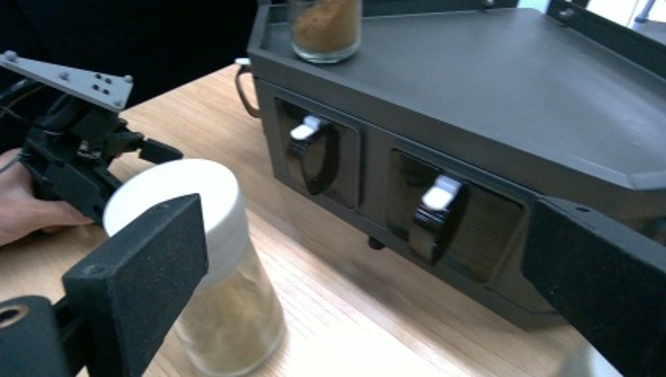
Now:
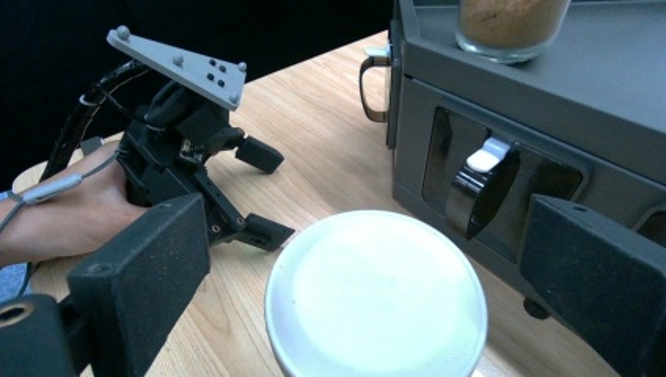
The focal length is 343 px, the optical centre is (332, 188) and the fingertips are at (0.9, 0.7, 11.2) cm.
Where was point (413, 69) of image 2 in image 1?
[261, 71]
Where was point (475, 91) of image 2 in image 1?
[297, 83]
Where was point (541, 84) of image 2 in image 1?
[331, 74]
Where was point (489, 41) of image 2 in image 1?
[309, 48]
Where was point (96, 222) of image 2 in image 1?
[6, 216]
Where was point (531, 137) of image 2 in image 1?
[332, 112]
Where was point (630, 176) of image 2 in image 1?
[381, 130]
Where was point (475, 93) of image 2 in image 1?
[297, 85]
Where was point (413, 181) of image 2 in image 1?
[279, 159]
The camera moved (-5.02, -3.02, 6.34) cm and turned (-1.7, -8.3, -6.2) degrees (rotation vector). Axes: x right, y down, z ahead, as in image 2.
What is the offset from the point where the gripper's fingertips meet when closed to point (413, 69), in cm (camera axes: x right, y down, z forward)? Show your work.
In image 1: (261, 71)
Lens distortion: small
Without the rotation = (261, 71) rotated by (1.7, 8.3, 6.2) degrees = (324, 57)
Shift in x = 324 - 413 = -89 px
Pixels from centre = 324 - 332 = -8 px
Depth = (focal length * move right - pixels from centre * move ahead) / shift = (343 * (-5.02) - (-8) * 6.34) / (-89) = (-1721.86 - (-50.72)) / (-89) = -1671.14 / (-89) = 18.8 cm
Right of the camera = (x - centre x) * depth / focal length = (413 - 332) * 18.8 / 343 = 4.4 cm
Down from the camera = (y - centre y) * depth / focal length = (69 - 188) * 18.8 / 343 = -6.5 cm
Offset = (right, down, depth) - fingertips = (4.4, -6.5, 18.8) - (0.9, 0.7, 11.2) = (3.5, -7.2, 7.6) cm
Between the fingers? no
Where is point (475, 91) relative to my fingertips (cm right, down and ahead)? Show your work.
In image 1: (297, 83)
Lens distortion: small
Without the rotation = (297, 83) rotated by (1.7, 8.3, 6.2) degrees = (359, 71)
Shift in x = 359 - 475 = -116 px
Pixels from centre = 359 - 332 = 27 px
Depth = (focal length * move right - pixels from centre * move ahead) / shift = (343 * (-5.02) - 27 * 6.34) / (-116) = (-1721.86 - 171.18) / (-116) = -1893.04 / (-116) = 16.3 cm
Right of the camera = (x - centre x) * depth / focal length = (475 - 332) * 16.3 / 343 = 6.8 cm
Down from the camera = (y - centre y) * depth / focal length = (91 - 188) * 16.3 / 343 = -4.6 cm
Offset = (right, down, depth) - fingertips = (6.8, -4.6, 16.3) - (0.9, 0.7, 11.2) = (5.9, -5.3, 5.1) cm
Between the fingers? no
